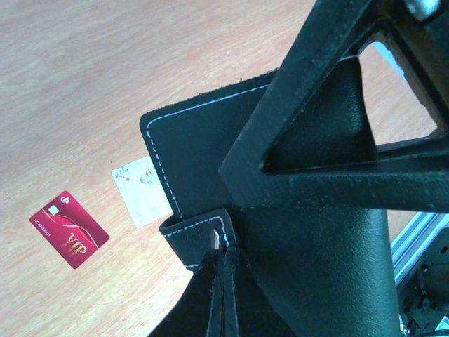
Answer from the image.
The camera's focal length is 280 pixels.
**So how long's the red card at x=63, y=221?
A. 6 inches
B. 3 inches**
B. 3 inches

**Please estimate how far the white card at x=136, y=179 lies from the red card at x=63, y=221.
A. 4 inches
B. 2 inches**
A. 4 inches

